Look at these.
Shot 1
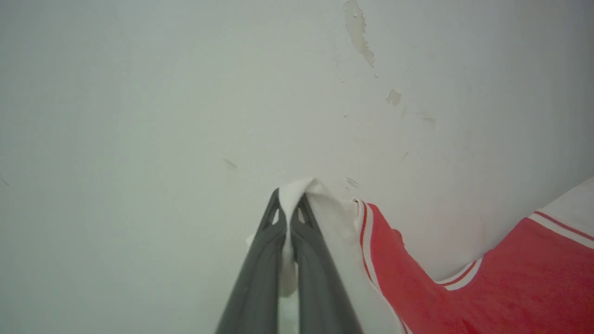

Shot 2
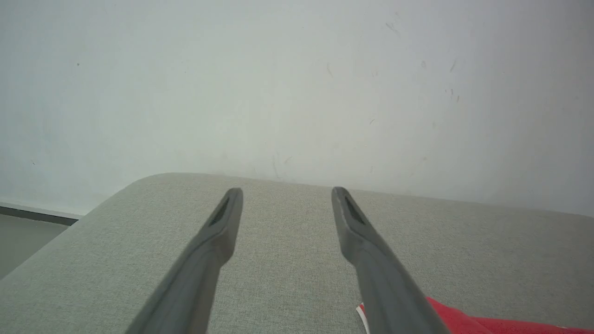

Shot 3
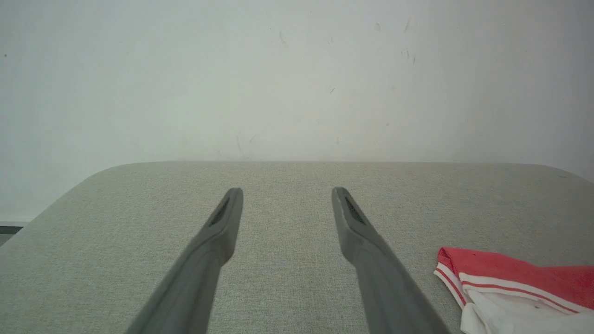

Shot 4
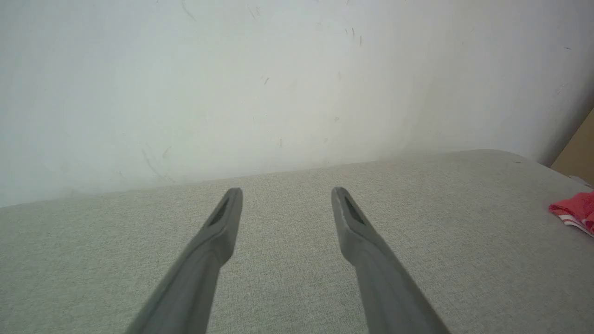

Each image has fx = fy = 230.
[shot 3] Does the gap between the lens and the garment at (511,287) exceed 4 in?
yes

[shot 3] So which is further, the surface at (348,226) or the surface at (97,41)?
the surface at (97,41)

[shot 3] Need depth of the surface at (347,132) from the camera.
24.0 in

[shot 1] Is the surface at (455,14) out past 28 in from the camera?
no

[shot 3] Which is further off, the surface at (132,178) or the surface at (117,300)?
the surface at (132,178)

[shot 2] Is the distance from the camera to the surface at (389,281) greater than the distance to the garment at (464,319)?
no

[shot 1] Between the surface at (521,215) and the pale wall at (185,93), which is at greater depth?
the surface at (521,215)

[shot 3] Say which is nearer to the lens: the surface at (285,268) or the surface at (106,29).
the surface at (285,268)

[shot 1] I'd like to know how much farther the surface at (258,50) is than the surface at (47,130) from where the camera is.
2.5 in

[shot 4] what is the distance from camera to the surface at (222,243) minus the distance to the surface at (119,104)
-12.0 in

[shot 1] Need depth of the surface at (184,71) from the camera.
8.5 in

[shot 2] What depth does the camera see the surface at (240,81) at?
21.8 in

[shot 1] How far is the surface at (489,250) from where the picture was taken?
10.7 in

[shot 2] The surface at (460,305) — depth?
9.6 in

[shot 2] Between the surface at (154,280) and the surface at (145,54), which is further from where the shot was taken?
the surface at (145,54)

